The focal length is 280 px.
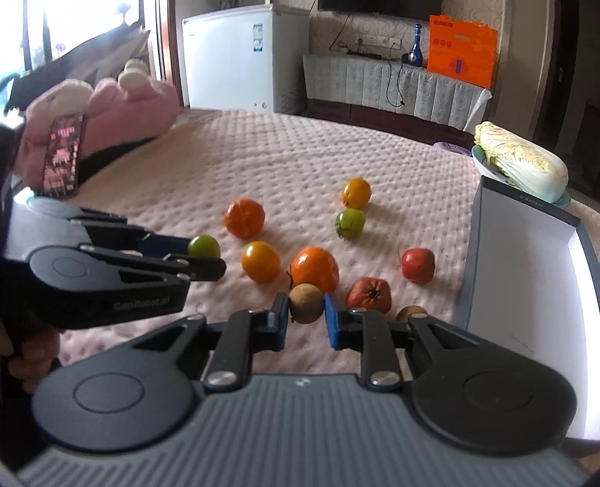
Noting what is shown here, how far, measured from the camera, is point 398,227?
28.6cm

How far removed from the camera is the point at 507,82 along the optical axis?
1346mm

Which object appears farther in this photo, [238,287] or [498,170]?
[498,170]

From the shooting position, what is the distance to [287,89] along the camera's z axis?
1777 millimetres

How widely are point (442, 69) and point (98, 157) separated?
171.1cm

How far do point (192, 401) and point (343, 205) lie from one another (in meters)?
0.285

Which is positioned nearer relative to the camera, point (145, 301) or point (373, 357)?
point (373, 357)

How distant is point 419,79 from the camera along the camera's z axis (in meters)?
1.377

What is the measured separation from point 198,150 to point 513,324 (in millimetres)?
489

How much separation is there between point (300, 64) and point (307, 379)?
217.0cm

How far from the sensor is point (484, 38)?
3.283ft

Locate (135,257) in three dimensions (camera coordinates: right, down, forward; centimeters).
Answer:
(-9.3, 1.5, 13.3)

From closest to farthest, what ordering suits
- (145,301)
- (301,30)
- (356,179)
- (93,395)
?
(93,395)
(145,301)
(356,179)
(301,30)

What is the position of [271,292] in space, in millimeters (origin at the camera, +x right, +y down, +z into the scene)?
(-26, 50, 221)

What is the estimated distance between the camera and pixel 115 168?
39.0 centimetres

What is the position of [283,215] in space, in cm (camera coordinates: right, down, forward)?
(-2.2, -1.5, 29.8)

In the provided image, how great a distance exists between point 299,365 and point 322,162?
29.7 cm

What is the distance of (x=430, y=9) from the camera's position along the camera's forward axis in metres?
1.298

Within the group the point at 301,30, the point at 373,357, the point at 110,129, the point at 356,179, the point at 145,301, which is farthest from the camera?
the point at 301,30

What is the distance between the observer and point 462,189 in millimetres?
356

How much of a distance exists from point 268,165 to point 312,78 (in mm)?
1630

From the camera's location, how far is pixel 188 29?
5.067ft

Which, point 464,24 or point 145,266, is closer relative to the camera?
point 145,266
